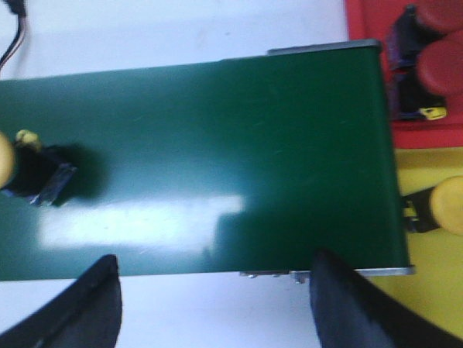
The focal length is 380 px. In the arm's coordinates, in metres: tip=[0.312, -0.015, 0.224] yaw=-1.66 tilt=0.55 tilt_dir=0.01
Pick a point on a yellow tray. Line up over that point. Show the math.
Yellow tray: pixel (430, 292)
Going straight down, the gripper lands at: (234, 265)
Error right in the image ≈ 0.152 m
Error up in the image ≈ -0.026 m
Image right, in the arm's axes = (cos(yaw), sin(yaw)) = (cos(-1.66), sin(-1.66)) = (-0.089, -0.996)
Image up, in the arm's axes = (-sin(yaw), cos(yaw)) = (0.996, -0.089)
Move = error right × image right + error up × image up = 0.152 × (-0.089, -0.996) + (-0.026) × (0.996, -0.089) = (-0.039, -0.149) m
Goal = tip + move = (0.312, -0.015) + (-0.039, -0.149) = (0.273, -0.164) m
Distance to move = √((-0.039)² + (-0.149)²) = 0.154 m
Lined up to begin with (within 0.02 m)? 0.154 ≥ 0.02, so no
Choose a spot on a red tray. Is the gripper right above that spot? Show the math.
Red tray: pixel (371, 17)
Going straight down, the gripper lands at: (234, 265)
Error right in the image ≈ 0.122 m
Error up in the image ≈ 0.205 m
Image right, in the arm's axes = (cos(yaw), sin(yaw)) = (cos(-1.66), sin(-1.66)) = (-0.089, -0.996)
Image up, in the arm's axes = (-sin(yaw), cos(yaw)) = (0.996, -0.089)
Move = error right × image right + error up × image up = 0.122 × (-0.089, -0.996) + 0.205 × (0.996, -0.089) = (0.193, -0.140) m
Goal = tip + move = (0.312, -0.015) + (0.193, -0.140) = (0.505, -0.155) m
Distance to move = √(0.193² + (-0.140)²) = 0.238 m
Lined up (within 0.02 m)? 0.238 ≥ 0.02, so no
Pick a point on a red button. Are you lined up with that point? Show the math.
Red button: pixel (440, 65)
Going straight down, the gripper lands at: (234, 265)
Error right in the image ≈ 0.139 m
Error up in the image ≈ 0.126 m
Image right, in the arm's axes = (cos(yaw), sin(yaw)) = (cos(-1.66), sin(-1.66)) = (-0.089, -0.996)
Image up, in the arm's axes = (-sin(yaw), cos(yaw)) = (0.996, -0.089)
Move = error right × image right + error up × image up = 0.139 × (-0.089, -0.996) + 0.126 × (0.996, -0.089) = (0.113, -0.150) m
Goal = tip + move = (0.312, -0.015) + (0.113, -0.150) = (0.425, -0.165) m
Distance to move = √(0.113² + (-0.150)²) = 0.188 m
Lined up (within 0.02 m)? 0.188 ≥ 0.02, so no
